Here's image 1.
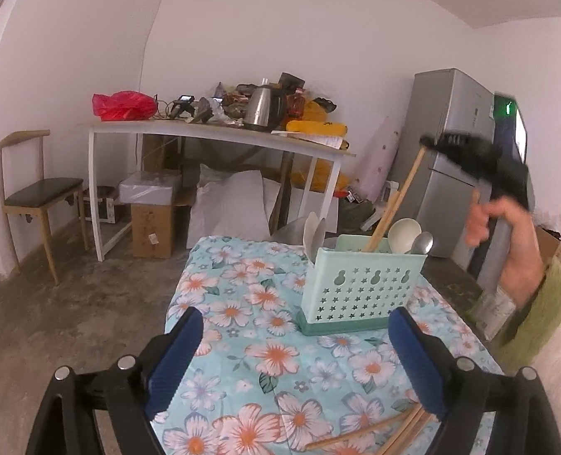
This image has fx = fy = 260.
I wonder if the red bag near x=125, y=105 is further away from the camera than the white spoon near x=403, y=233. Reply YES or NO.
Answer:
YES
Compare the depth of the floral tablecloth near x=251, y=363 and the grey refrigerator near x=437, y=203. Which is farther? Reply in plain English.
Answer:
The grey refrigerator, I'd say.
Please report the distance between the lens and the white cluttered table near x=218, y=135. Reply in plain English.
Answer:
I'd estimate 90.0 cm.
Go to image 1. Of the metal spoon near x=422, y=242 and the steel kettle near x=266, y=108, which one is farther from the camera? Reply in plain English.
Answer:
Farther: the steel kettle
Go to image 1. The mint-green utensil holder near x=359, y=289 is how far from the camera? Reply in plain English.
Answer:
Roughly 35.1 cm from the viewpoint.
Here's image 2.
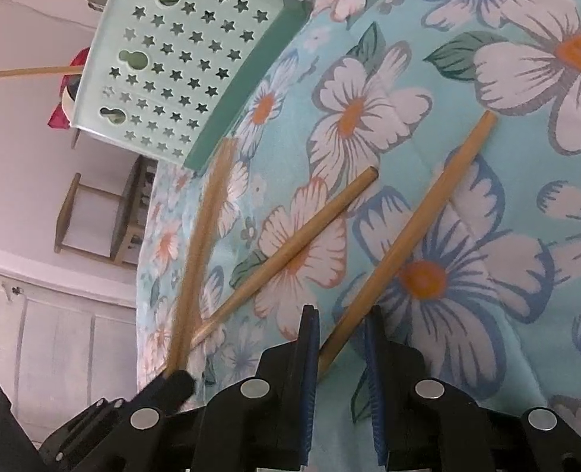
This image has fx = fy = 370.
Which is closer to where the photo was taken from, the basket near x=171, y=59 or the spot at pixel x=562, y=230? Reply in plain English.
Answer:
The spot at pixel x=562, y=230 is closer.
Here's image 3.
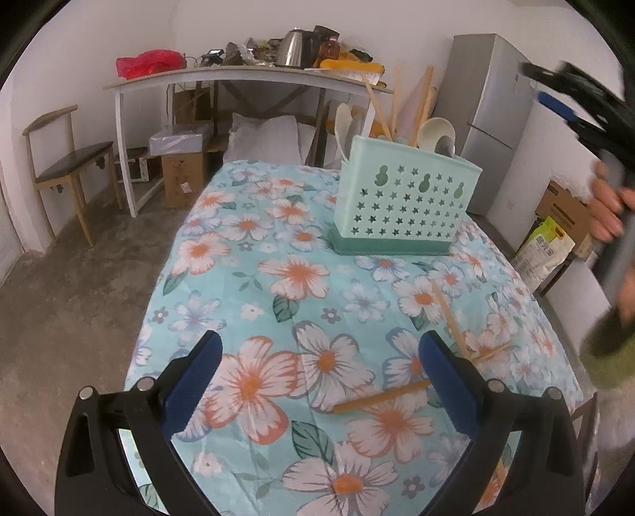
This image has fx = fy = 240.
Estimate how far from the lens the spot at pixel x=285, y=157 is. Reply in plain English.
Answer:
Estimated at 133.1 cm.
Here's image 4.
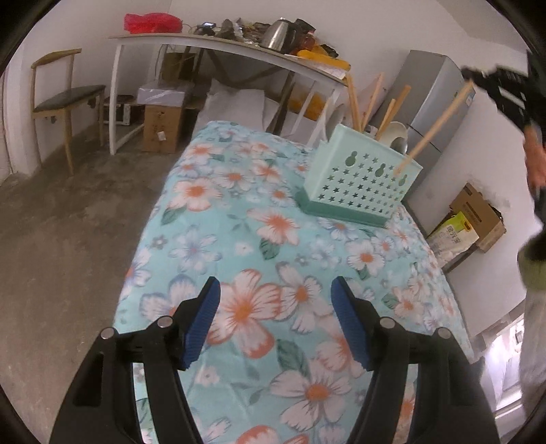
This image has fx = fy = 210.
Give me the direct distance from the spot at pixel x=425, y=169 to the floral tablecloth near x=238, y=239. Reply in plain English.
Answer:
Looks like 229.2 cm.
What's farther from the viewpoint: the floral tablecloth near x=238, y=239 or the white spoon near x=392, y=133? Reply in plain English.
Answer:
The white spoon is the farther one.
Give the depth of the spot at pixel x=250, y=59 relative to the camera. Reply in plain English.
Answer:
Depth: 132.3 cm.
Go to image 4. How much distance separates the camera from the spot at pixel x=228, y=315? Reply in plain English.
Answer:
Roughly 15.7 cm.
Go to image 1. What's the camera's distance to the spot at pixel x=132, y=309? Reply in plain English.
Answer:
It's about 89.3 cm away.
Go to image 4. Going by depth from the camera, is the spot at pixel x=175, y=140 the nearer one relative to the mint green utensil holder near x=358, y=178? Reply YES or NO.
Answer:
NO
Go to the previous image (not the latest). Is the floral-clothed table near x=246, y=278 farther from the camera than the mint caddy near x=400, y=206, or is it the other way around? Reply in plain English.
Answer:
The mint caddy.
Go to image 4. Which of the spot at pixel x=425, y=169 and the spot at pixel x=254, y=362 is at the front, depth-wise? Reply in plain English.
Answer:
The closer one is the spot at pixel x=254, y=362.
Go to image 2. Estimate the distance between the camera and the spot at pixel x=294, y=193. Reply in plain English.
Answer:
Estimated at 17.0 cm.
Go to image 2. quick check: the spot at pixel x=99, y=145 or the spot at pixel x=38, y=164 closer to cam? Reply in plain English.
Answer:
The spot at pixel x=38, y=164.
